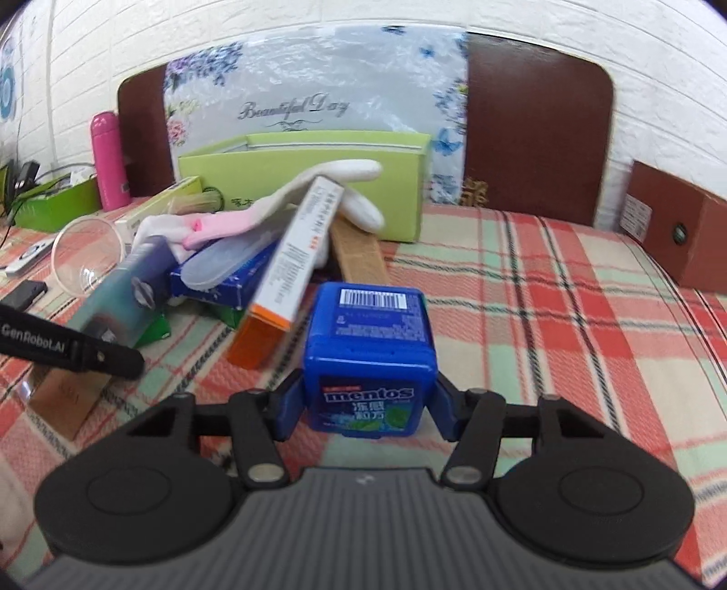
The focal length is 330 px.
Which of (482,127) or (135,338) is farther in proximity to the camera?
(482,127)

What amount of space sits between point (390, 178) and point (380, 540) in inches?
11.36

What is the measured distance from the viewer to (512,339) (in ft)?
0.712

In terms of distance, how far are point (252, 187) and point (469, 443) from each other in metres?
0.331

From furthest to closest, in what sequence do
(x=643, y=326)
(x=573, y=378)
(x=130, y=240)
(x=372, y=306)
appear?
(x=130, y=240)
(x=643, y=326)
(x=573, y=378)
(x=372, y=306)

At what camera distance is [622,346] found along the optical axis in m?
0.202

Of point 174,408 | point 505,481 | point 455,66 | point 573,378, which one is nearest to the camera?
point 505,481

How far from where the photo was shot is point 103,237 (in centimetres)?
37.6

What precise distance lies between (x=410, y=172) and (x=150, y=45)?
589mm

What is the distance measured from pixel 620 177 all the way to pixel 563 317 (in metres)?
0.328

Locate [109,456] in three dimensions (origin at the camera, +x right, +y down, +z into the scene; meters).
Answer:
(-0.053, 0.034, 0.049)

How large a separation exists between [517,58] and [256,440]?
0.475m

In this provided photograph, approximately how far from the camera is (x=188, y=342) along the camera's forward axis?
0.685 feet

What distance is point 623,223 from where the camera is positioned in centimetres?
38.3

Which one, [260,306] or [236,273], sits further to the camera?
[236,273]

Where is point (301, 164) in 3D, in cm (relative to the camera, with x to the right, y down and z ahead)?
(-6.0, -12.4, 30.3)

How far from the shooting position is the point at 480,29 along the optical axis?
32.9 cm

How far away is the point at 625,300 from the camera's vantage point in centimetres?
24.6

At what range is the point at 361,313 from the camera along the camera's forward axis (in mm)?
127

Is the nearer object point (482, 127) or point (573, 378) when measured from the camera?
point (573, 378)

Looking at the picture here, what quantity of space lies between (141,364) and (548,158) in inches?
19.11

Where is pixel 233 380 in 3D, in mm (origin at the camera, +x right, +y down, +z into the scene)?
(-76, 50, 182)

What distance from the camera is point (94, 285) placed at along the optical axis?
274 mm
